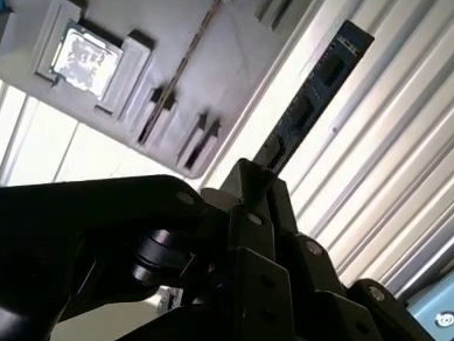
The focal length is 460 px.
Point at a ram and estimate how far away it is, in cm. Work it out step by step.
Position in the image: (311, 98)
Opposite edges: (265, 166), (360, 29)
Apparent size = √((360 - 265)² + (166 - 29)²) = 167 px
Physical size ≈ 5.2 cm
Depth = focal length · physical size / apparent size = 460 · 5.2 / 167 = 14.3 cm
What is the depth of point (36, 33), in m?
0.296
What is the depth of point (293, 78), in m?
0.315
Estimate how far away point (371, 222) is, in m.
0.370
